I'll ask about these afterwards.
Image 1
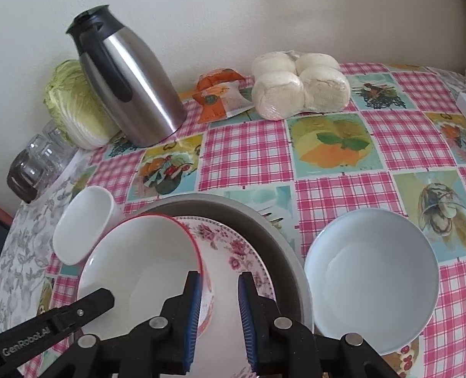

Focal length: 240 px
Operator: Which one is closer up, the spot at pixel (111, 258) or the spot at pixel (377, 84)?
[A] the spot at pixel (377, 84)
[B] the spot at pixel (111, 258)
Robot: [B] the spot at pixel (111, 258)
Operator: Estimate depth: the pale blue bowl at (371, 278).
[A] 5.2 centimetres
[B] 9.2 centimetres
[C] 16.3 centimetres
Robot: [C] 16.3 centimetres
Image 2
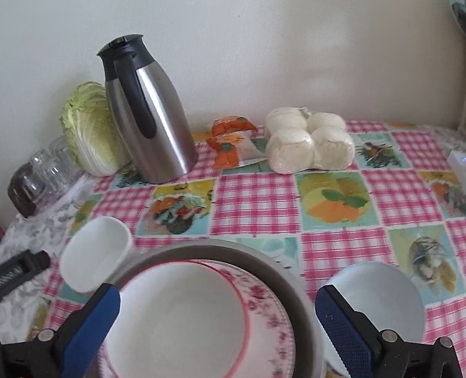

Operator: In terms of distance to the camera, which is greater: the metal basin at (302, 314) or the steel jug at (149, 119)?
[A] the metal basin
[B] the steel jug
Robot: [B] the steel jug
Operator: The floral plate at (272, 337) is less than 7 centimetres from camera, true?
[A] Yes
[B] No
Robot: [B] No
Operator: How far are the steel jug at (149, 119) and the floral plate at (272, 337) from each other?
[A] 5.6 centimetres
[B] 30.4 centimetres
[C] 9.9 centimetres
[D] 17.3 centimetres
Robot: [B] 30.4 centimetres
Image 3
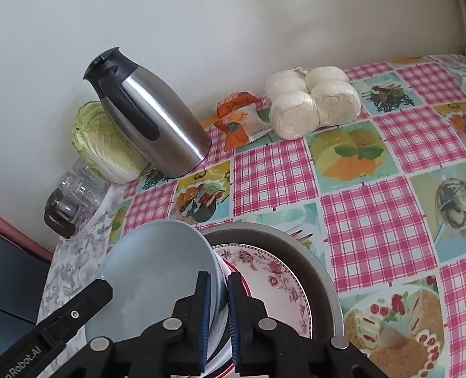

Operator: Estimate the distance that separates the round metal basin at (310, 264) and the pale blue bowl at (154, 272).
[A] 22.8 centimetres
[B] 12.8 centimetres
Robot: [B] 12.8 centimetres
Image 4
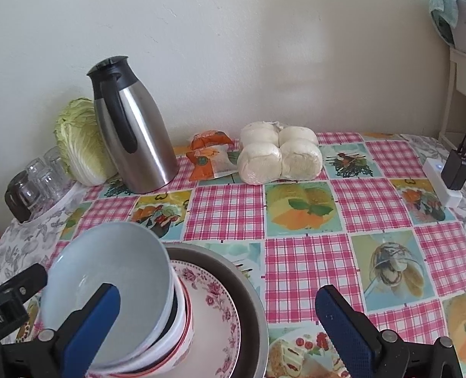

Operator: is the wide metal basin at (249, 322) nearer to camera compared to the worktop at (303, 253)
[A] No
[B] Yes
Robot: [B] Yes
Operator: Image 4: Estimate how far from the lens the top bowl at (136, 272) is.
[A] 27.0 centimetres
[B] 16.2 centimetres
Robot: [B] 16.2 centimetres
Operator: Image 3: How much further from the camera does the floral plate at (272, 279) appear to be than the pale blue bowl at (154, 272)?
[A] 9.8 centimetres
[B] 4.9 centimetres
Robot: [B] 4.9 centimetres
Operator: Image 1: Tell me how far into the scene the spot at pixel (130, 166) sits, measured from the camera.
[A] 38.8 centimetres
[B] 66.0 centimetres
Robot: [A] 38.8 centimetres
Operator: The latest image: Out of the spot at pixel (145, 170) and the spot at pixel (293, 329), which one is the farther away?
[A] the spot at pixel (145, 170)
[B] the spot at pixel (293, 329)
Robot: [A] the spot at pixel (145, 170)
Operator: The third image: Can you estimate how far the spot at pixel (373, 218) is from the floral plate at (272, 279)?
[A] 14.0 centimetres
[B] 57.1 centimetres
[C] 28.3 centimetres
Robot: [A] 14.0 centimetres
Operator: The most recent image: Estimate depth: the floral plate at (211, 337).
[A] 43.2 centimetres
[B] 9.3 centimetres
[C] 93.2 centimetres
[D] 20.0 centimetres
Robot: [D] 20.0 centimetres
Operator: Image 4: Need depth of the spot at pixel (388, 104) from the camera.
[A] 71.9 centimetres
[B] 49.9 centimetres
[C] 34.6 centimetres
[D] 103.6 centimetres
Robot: [B] 49.9 centimetres
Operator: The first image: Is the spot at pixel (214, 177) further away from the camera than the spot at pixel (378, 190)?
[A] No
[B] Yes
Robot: [B] Yes
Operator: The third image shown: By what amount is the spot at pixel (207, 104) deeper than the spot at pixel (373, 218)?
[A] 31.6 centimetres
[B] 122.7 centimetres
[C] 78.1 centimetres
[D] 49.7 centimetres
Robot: [A] 31.6 centimetres
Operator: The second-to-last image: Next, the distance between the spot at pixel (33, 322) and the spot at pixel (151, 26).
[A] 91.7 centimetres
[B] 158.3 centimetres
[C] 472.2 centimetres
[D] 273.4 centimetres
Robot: [B] 158.3 centimetres
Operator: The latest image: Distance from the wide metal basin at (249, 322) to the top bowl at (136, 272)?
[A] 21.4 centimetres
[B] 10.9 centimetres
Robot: [B] 10.9 centimetres
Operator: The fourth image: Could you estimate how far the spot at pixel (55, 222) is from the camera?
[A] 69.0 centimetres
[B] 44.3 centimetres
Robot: [B] 44.3 centimetres
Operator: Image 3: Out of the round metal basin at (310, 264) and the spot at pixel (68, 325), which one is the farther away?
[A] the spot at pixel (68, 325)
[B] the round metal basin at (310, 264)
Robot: [B] the round metal basin at (310, 264)
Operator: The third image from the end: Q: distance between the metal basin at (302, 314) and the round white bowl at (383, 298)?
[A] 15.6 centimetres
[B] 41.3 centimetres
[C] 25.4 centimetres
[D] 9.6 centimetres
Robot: [D] 9.6 centimetres
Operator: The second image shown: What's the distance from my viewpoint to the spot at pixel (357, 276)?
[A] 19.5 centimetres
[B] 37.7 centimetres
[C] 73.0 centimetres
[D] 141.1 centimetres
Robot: [A] 19.5 centimetres
